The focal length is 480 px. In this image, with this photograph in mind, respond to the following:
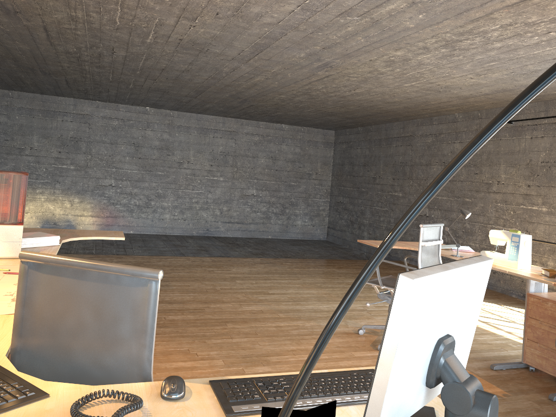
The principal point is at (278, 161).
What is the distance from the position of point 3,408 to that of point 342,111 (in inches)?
295

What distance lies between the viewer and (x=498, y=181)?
259 inches

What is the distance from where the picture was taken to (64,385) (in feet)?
3.80

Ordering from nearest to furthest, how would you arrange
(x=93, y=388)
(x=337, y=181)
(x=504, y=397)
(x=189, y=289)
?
1. (x=93, y=388)
2. (x=504, y=397)
3. (x=189, y=289)
4. (x=337, y=181)

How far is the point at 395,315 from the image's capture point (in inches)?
33.4

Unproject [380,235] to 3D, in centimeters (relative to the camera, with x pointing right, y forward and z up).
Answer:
(197, 916, -141)

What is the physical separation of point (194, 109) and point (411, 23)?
6617 mm

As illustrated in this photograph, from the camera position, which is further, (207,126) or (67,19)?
(207,126)

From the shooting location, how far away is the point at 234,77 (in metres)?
6.10

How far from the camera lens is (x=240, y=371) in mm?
3139

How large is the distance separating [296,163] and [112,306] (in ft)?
32.2

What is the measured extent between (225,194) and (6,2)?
6.94m

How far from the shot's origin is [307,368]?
0.67 metres

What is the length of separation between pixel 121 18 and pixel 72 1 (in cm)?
43

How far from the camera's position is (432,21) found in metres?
3.51

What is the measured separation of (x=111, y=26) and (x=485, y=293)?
216 inches

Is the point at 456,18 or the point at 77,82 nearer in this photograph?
the point at 456,18

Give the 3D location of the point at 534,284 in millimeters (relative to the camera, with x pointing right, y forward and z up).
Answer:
(1957, 3663, -939)

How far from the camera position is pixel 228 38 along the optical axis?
4.39 m

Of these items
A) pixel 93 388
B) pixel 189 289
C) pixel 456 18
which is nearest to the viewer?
pixel 93 388

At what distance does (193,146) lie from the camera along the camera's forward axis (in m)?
10.2

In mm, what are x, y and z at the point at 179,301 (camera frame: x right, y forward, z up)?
(-962, 4704, -1366)

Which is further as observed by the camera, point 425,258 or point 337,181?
point 337,181
